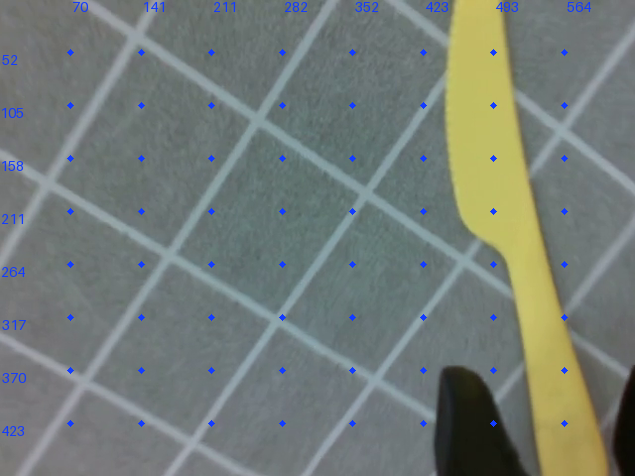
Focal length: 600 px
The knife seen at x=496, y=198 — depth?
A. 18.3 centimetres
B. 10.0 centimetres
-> A.
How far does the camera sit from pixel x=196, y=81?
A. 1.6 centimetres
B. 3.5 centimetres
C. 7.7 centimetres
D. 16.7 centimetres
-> D.
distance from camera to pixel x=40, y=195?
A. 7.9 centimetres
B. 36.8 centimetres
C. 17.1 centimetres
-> C.
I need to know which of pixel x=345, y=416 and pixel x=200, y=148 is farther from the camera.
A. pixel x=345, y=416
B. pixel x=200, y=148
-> A.
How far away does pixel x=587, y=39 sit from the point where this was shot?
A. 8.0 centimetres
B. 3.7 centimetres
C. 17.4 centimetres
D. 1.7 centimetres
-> C.
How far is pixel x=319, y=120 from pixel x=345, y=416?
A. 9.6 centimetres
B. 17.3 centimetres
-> A.
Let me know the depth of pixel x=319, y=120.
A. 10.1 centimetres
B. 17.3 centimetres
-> B.
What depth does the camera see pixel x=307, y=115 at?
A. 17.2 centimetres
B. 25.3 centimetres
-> A.
